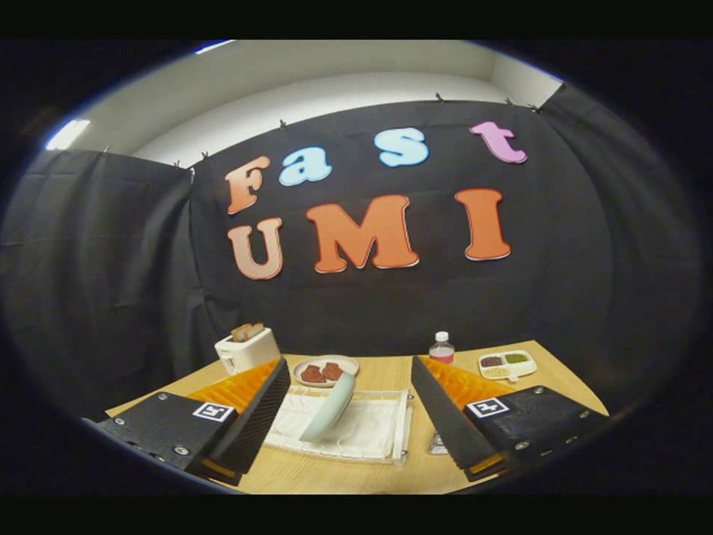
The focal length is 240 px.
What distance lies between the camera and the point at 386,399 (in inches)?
19.47

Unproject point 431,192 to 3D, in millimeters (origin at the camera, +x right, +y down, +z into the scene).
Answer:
(262, -299, 777)

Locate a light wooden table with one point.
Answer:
(372, 475)

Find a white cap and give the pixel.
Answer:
(442, 336)

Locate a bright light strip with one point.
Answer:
[67, 134]

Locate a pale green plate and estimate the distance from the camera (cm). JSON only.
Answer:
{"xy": [327, 409], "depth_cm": 32.6}

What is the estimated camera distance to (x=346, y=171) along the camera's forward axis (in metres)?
0.842

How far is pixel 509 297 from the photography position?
0.737 meters

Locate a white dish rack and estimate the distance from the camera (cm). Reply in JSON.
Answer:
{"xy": [372, 435], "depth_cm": 36.5}

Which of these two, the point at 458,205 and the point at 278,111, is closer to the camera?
the point at 458,205

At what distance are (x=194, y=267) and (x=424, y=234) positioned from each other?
107.7 centimetres

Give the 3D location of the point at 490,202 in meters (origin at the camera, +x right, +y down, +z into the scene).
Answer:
(0.470, -0.263, 0.732)

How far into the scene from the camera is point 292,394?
0.530m

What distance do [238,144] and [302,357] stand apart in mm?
1150

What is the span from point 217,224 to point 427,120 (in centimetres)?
105.8

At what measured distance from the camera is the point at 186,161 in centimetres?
109.0

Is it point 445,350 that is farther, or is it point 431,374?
point 445,350

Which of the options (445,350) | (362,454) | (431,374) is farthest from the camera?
(445,350)

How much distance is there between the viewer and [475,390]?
0.089m

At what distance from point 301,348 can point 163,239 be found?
877 millimetres

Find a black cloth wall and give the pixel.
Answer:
[105,260]

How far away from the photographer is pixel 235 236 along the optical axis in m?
0.989

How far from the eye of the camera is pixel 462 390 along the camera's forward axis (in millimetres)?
92
